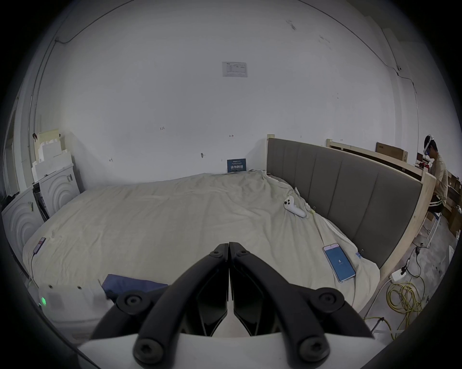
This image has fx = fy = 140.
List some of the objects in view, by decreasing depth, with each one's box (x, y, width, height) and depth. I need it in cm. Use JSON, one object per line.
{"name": "dark blue box", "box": [227, 159, 19, 14], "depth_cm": 126.3}
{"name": "white paper notice", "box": [222, 62, 25, 15], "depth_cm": 93.2}
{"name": "white game controller", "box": [284, 196, 22, 22], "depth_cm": 59.4}

